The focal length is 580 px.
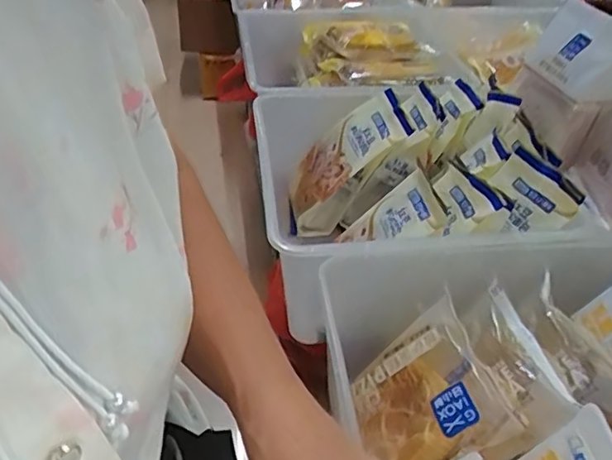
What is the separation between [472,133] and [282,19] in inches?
19.09

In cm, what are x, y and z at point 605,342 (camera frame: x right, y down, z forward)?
(23.7, 8.8, 45.4)

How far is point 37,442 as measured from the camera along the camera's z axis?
0.20 metres

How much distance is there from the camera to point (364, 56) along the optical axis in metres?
0.82

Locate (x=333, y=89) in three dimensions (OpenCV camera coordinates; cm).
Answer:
(3.6, -18.4, 75.5)

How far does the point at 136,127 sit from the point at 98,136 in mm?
21

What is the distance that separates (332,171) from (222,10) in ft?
6.50

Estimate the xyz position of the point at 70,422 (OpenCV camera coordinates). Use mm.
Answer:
(-87, 71, 212)

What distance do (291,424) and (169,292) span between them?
9.7 centimetres

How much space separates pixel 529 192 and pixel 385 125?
0.600 feet

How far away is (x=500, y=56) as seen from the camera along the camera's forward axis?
34.87 inches

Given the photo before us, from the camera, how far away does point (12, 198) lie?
207mm

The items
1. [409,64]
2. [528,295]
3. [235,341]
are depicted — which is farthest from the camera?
[409,64]

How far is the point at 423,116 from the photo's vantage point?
26.12 inches

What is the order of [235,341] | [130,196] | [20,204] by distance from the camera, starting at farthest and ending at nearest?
[235,341] → [130,196] → [20,204]

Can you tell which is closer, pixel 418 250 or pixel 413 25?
pixel 418 250

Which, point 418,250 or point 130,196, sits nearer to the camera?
point 130,196

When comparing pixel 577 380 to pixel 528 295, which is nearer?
pixel 577 380

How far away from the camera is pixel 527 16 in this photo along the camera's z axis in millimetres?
865

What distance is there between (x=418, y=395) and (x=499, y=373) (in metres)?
0.07

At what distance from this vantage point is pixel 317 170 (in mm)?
703

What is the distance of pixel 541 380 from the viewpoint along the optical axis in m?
0.43

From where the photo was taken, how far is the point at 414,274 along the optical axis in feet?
1.71
